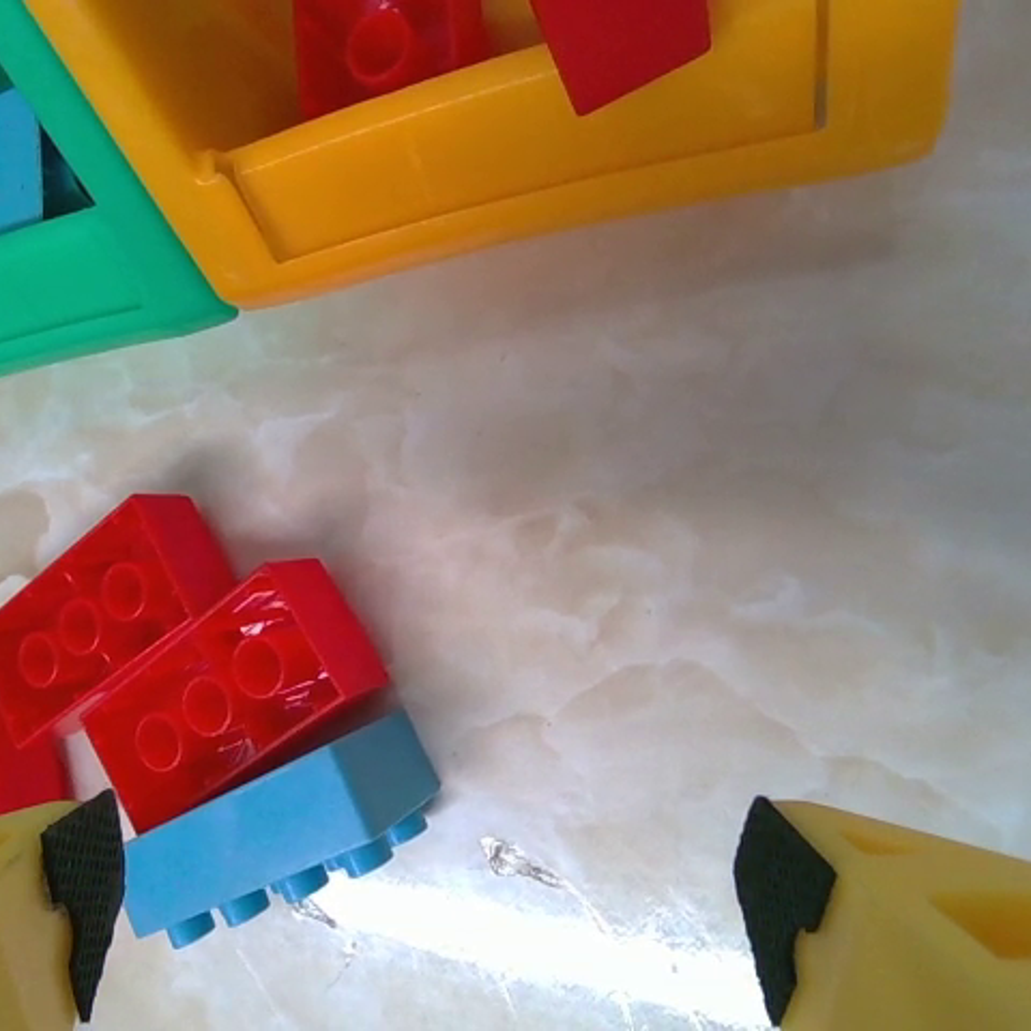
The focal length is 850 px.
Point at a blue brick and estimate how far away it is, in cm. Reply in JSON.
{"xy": [351, 800], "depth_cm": 15.4}
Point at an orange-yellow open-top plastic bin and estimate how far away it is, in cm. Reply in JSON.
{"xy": [810, 91], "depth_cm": 11.7}
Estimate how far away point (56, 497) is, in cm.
22.4
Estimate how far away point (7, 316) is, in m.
0.179
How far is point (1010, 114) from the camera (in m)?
0.136
